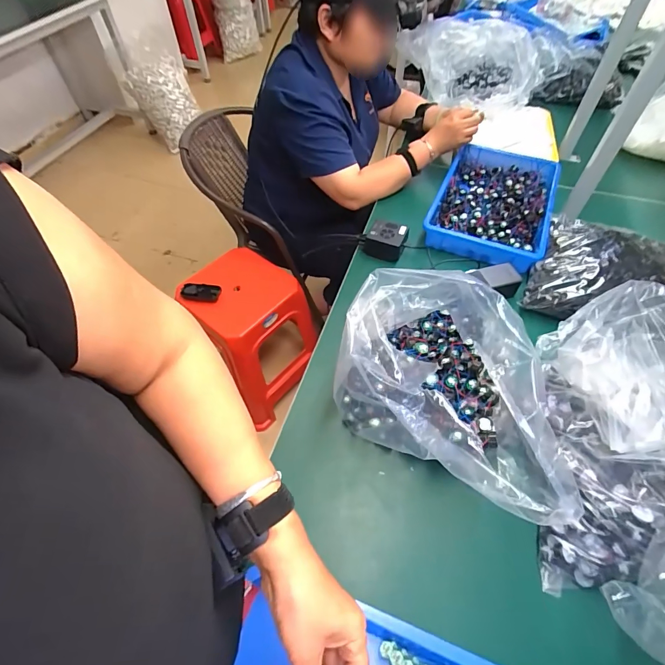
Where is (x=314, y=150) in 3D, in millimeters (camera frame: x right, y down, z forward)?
(-42, -436, 911)

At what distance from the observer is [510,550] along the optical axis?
1.657 ft

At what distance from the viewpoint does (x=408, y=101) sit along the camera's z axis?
114.7 centimetres

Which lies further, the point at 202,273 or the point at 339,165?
the point at 202,273

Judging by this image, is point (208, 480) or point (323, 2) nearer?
point (208, 480)

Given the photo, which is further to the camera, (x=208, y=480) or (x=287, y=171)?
(x=287, y=171)

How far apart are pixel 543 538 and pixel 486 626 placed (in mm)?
130

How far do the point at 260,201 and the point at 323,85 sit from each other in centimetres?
40.9

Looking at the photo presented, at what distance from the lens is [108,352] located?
24.5 centimetres

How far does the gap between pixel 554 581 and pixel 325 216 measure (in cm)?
91.1

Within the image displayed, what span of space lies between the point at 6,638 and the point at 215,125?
1492 mm

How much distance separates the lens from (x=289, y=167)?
3.332 ft

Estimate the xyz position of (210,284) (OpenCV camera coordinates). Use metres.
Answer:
(-0.360, -0.142, 1.120)

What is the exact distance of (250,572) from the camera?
0.462 meters

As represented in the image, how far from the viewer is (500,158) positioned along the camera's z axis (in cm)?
100.0

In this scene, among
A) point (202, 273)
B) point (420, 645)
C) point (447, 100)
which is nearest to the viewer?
point (420, 645)

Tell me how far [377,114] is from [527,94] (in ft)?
1.515

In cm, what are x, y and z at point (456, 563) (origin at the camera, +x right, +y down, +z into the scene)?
(16.5, 30.7, 50.6)

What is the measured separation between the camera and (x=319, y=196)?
1.016 metres

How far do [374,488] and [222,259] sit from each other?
88.9 cm

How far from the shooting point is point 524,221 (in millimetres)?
833

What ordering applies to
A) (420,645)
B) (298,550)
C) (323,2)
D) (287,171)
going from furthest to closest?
(287,171), (323,2), (420,645), (298,550)

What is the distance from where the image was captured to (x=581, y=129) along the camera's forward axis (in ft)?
3.340
